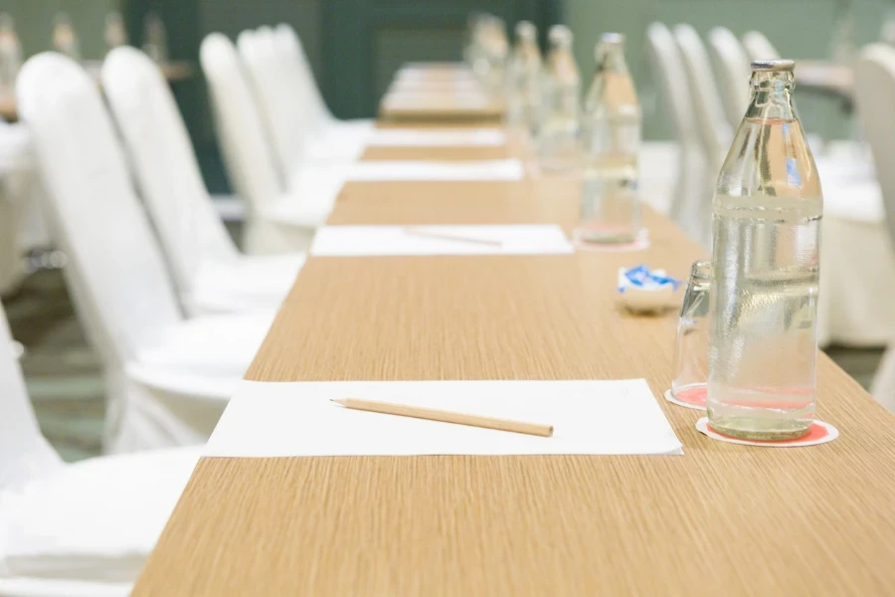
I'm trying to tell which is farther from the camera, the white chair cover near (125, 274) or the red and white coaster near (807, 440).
The white chair cover is further.

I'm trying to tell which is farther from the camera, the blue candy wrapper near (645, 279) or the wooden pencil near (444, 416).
The blue candy wrapper is further.

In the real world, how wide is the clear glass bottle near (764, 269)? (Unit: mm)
The clear glass bottle near (764, 269): about 68 mm.

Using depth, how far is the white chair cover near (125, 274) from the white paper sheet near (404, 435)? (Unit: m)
~1.053 m

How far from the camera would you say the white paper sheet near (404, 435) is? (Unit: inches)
Looks like 48.7 in.

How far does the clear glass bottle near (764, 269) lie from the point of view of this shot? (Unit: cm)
Close to 122.8 cm.

